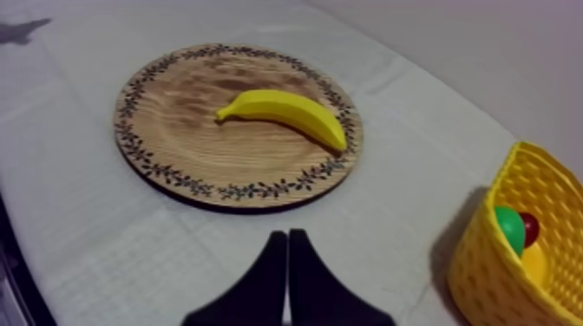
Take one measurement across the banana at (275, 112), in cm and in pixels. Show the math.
Actual size ≈ 12.6 cm
Edge pixels: (233, 102), (341, 128)
Size in the image = √((341 − 233)² + (128 − 102)²) = 111 px
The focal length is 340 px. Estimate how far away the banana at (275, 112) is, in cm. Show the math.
Distance = focal length × actual size ÷ size in the image = 340 × 12.6 ÷ 111 = 38.6 cm
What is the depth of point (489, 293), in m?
0.243
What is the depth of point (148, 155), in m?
0.316
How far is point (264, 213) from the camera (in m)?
0.312
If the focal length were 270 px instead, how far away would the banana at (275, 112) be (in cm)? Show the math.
Distance = focal length × actual size ÷ size in the image = 270 × 12.6 ÷ 111 = 30.6 cm
